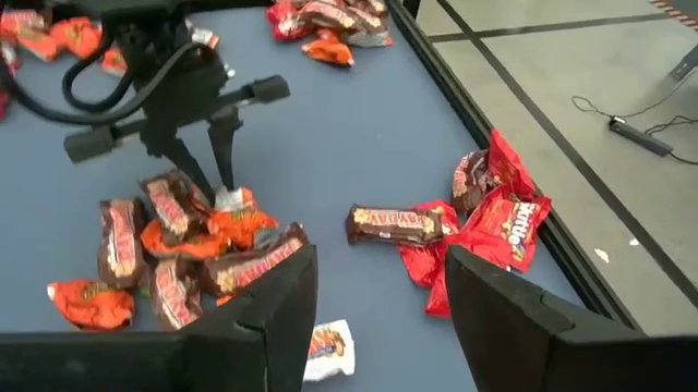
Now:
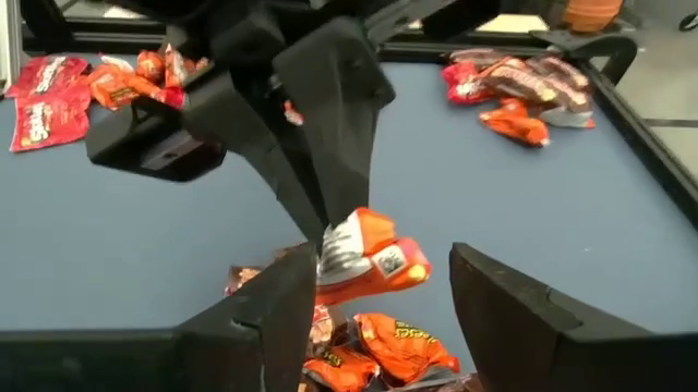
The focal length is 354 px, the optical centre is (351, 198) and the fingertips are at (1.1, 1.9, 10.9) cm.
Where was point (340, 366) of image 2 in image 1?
[201, 244]
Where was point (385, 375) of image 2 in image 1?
[232, 243]
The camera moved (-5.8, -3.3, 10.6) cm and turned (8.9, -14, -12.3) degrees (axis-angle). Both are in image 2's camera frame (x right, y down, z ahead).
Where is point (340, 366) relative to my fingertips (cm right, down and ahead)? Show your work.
Same point in image 1: (201, 244)
Lens distortion: small
With the camera's turn undone = (201, 244) rotated by (-8.9, 14, 12.3) degrees = (281, 273)
Shift in y = 273 - 366 = -93 px
Pixels from centre = 273 - 198 = 75 px
Depth = (focal length * move down - pixels from centre * move ahead) / shift = (354 * (-3.3) - 75 * 10.6) / (-93) = (-1168.2 - 795) / (-93) = -1963.2 / (-93) = 21.1 cm
Right of the camera = (x - centre x) * depth / focal length = (340 - 351) * 21.1 / 354 = -0.7 cm
Down from the camera = (y - centre y) * depth / focal length = (366 - 198) * 21.1 / 354 = 10.0 cm
Offset = (right, down, depth) - fingertips = (-0.7, 10.0, 21.1) - (1.1, 1.9, 10.9) = (-1.8, 8.1, 10.2) cm
Between the fingers? no
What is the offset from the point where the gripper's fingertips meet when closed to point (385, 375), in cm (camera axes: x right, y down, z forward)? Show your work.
Same point in image 1: (232, 243)
Lens distortion: small
With the camera's turn undone = (232, 243) rotated by (-8.9, 14, 12.3) degrees = (308, 279)
Shift in y = 279 - 375 = -96 px
Pixels from centre = 279 - 198 = 81 px
Depth = (focal length * move down - pixels from centre * move ahead) / shift = (354 * (-3.3) - 81 * 10.6) / (-96) = (-1168.2 - 858.6) / (-96) = -2026.8 / (-96) = 21.1 cm
Right of the camera = (x - centre x) * depth / focal length = (385 - 351) * 21.1 / 354 = 2.0 cm
Down from the camera = (y - centre y) * depth / focal length = (375 - 198) * 21.1 / 354 = 10.6 cm
Offset = (right, down, depth) - fingertips = (2.0, 10.6, 21.1) - (1.1, 1.9, 10.9) = (0.9, 8.7, 10.2) cm
Between the fingers? no
